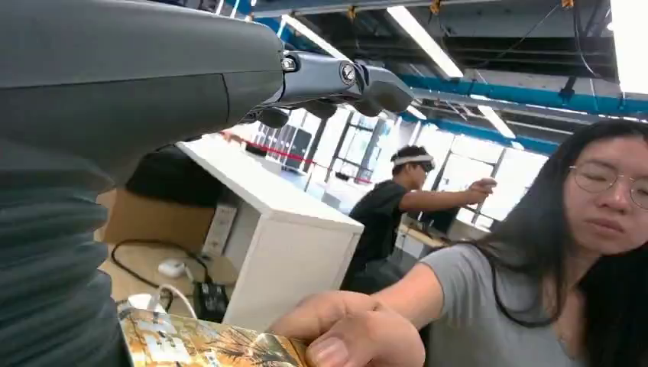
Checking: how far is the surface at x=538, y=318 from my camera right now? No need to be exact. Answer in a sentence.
From the viewpoint of this photo, the surface at x=538, y=318 is 537 mm away.

